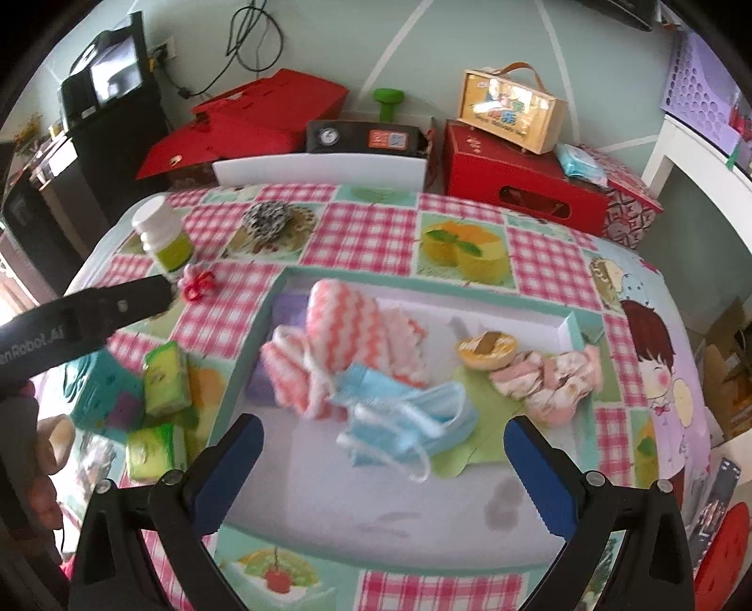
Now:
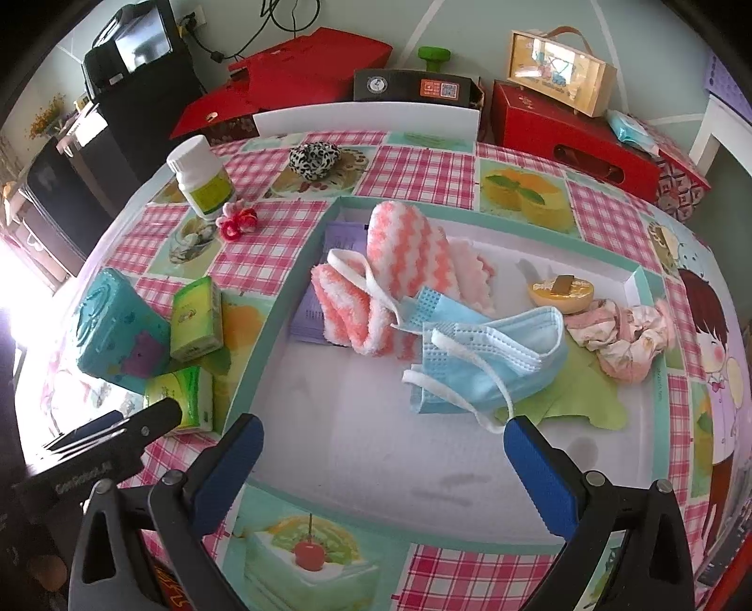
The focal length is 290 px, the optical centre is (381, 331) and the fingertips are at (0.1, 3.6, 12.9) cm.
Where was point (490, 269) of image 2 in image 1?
[422, 331]
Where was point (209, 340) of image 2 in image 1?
[179, 401]
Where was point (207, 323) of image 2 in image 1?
[176, 385]
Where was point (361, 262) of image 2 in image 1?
[301, 341]
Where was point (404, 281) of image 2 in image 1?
[339, 354]
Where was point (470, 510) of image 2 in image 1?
[408, 540]
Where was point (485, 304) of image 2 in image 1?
[415, 366]
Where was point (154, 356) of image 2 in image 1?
[133, 411]
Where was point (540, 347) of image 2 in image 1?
[445, 415]
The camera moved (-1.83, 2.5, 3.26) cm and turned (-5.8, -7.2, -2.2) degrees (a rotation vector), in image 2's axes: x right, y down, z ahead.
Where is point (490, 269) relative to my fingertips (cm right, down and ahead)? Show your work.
In image 1: (422, 331)
Lens distortion: too large to triangulate
Estimated depth ≈ 21.2 cm
Right of the camera ≈ 8.6 cm
Down from the camera ≈ -4.9 cm
From the fingertips = (right, down, depth) - fingertips = (8.6, -4.9, 21.2) - (0.1, 3.6, 12.9) = (8.5, -8.5, 8.3) cm
Between the fingers? no
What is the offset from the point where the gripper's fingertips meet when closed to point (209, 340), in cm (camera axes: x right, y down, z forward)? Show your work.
In image 1: (179, 401)
Lens distortion: too large to triangulate
Estimated depth ≈ 19.3 cm
Right of the camera ≈ -13.1 cm
Down from the camera ≈ 0.7 cm
From the fingertips = (right, down, depth) - fingertips = (-13.1, 0.7, 19.3) - (0.1, 3.6, 12.9) = (-13.2, -2.9, 6.4) cm
Between the fingers? no
